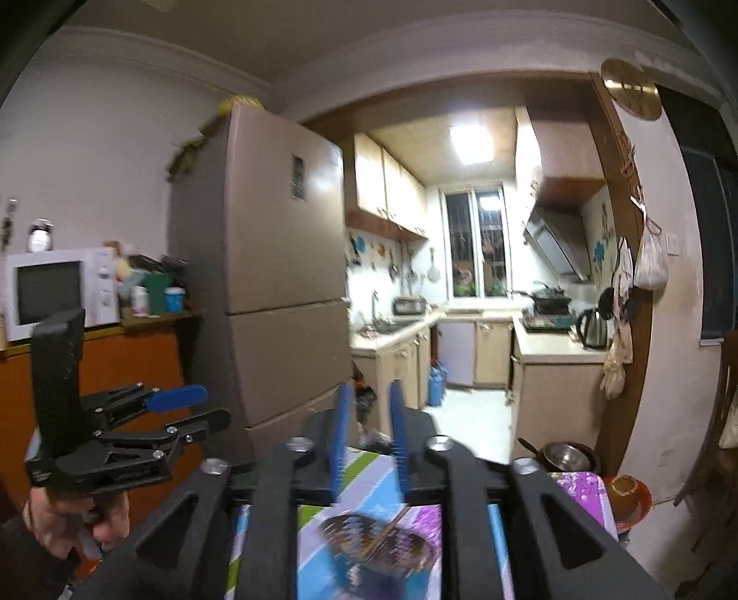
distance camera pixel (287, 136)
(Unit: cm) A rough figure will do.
84 cm.
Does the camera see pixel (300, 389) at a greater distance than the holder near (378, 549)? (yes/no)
Yes.
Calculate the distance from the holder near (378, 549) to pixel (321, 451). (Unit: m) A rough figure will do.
0.32 m.
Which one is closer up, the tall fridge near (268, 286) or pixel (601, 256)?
The tall fridge near (268, 286).
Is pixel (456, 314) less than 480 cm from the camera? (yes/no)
Yes.
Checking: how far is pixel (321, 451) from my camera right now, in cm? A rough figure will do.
8 cm.
